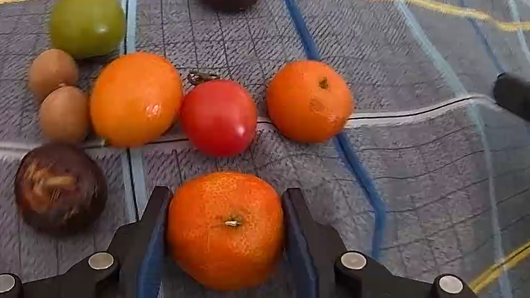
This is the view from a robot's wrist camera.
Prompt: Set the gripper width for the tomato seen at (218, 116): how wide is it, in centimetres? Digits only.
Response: 3.0

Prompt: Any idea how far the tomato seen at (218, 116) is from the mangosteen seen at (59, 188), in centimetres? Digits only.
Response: 6.4

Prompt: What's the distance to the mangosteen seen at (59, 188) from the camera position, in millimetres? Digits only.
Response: 104

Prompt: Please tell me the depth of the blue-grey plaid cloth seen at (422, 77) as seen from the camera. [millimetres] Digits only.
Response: 196

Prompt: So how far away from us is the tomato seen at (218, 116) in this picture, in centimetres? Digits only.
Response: 12.8

